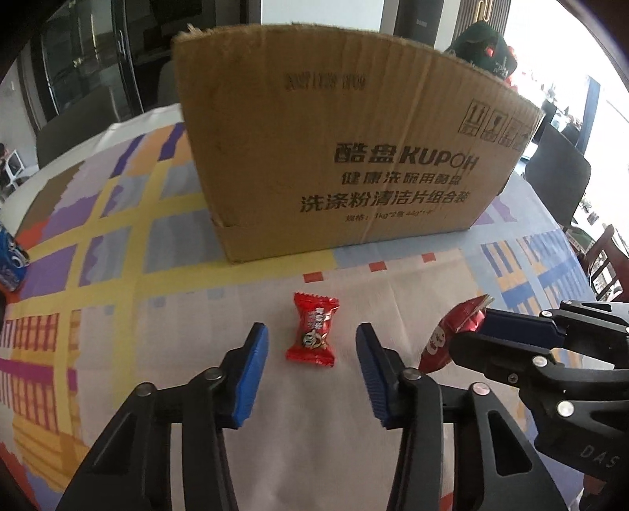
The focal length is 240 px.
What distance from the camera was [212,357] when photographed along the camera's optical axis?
0.452 ft

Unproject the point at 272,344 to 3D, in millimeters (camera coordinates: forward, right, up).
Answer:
(146, -25, -49)

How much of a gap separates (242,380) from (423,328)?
132 millimetres

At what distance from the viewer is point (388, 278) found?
0.578 ft

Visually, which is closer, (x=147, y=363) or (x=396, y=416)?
(x=396, y=416)

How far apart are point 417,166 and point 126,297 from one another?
0.23 m

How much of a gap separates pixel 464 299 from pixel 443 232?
0.07m

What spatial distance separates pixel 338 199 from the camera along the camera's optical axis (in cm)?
13.7

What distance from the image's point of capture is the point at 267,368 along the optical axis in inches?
5.42

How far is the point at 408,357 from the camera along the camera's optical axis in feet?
0.48

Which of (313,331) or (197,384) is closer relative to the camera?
(197,384)

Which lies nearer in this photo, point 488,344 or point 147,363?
point 488,344

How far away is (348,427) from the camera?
120 mm

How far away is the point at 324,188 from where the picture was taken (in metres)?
0.13

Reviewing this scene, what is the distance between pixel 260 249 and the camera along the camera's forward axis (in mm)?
163

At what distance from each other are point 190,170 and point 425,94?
251 millimetres

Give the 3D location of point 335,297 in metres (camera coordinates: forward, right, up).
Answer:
(0.165, 0.017, -0.021)

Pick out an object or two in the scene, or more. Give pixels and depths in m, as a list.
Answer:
- open-topped cardboard box [342, 157]: 0.111 m
- patterned tablecloth [118, 275]: 0.162 m
- red candy [313, 331]: 0.137 m
